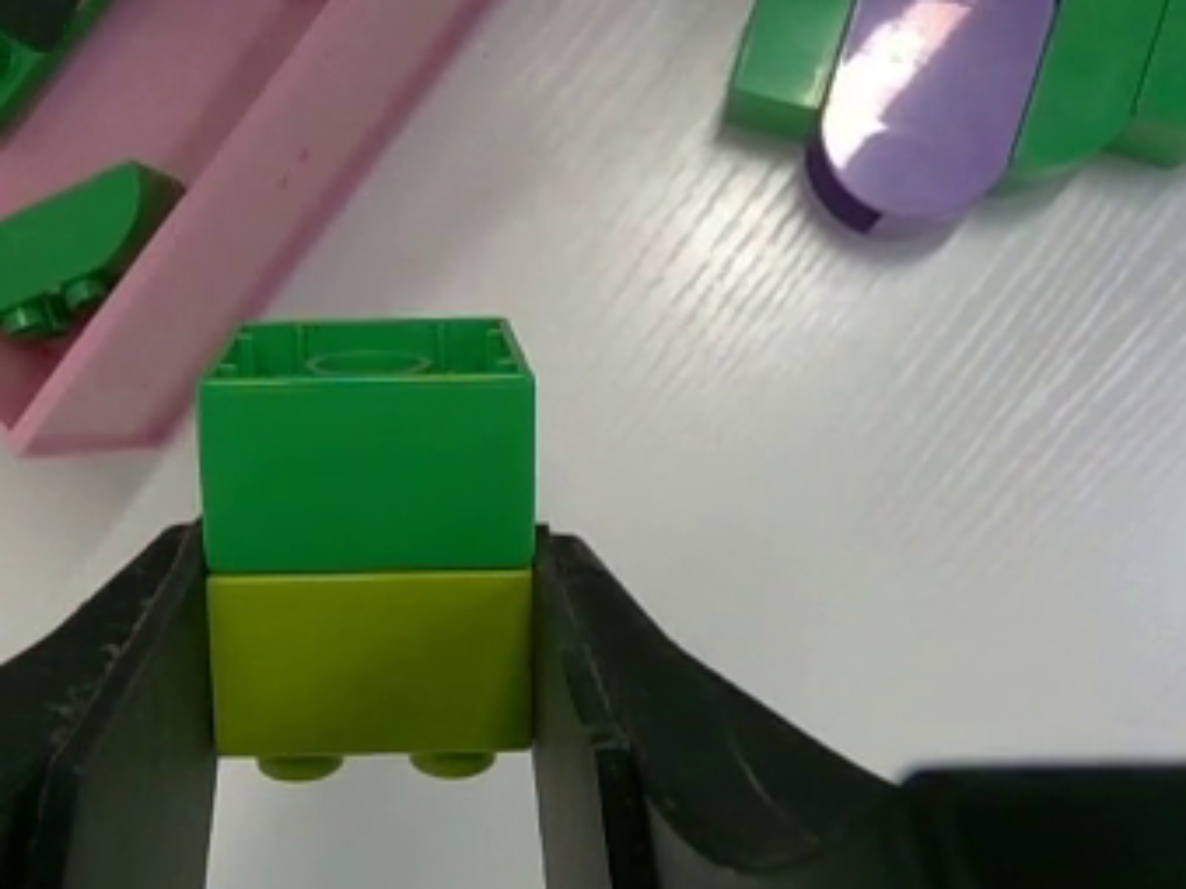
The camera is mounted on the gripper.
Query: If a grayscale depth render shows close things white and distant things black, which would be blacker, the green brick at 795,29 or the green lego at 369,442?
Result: The green brick.
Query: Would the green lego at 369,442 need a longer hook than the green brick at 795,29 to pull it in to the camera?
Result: No.
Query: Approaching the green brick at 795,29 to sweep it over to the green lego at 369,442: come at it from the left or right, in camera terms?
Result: Right.
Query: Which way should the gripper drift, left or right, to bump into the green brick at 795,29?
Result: Right.
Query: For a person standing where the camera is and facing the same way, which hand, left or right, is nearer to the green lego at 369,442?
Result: Left.
